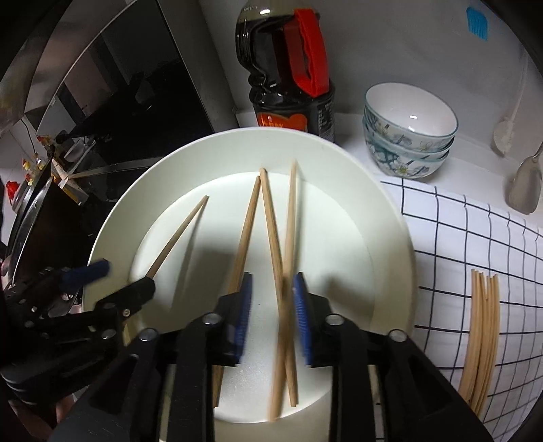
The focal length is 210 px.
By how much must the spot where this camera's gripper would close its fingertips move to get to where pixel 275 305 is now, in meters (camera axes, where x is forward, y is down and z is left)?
(0.034, 0.023, -0.001)

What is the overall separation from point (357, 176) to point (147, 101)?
31.1 centimetres

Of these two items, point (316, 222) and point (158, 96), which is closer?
point (316, 222)

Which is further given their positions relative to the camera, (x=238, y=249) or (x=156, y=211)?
(x=156, y=211)

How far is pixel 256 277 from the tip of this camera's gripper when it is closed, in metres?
0.051

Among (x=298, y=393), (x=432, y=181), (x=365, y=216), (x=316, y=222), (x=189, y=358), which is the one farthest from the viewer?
(x=432, y=181)

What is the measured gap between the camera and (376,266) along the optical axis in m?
0.152

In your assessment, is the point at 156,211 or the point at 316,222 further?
the point at 156,211

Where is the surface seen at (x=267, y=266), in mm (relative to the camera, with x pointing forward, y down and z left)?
(181, 30, 4)

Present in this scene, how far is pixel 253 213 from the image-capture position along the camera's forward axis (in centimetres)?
21.0

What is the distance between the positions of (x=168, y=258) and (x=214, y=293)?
2.81 inches

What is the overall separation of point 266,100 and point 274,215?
124 millimetres

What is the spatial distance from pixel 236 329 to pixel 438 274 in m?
0.205

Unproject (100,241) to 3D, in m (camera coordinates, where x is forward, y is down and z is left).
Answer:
(0.171, 0.011, 0.187)

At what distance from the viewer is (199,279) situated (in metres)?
0.187

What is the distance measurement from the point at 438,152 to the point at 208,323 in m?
0.245

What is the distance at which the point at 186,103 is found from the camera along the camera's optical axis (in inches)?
9.04

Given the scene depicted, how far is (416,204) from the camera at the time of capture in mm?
195

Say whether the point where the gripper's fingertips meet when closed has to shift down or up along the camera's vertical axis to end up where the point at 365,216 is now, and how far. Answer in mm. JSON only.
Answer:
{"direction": "up", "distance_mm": 49}

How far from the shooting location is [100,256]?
0.169 m

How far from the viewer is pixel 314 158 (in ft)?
0.603

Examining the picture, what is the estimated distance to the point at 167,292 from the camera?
186mm

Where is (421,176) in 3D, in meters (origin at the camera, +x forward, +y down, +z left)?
(0.195, -0.065, -0.176)

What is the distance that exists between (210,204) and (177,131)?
0.522ft

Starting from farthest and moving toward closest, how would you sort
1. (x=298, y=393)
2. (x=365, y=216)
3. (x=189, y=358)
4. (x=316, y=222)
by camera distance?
(x=316, y=222) > (x=365, y=216) > (x=298, y=393) > (x=189, y=358)

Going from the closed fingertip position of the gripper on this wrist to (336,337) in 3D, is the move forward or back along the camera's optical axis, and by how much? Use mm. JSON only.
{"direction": "back", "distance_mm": 59}

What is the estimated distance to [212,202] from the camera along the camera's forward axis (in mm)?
231
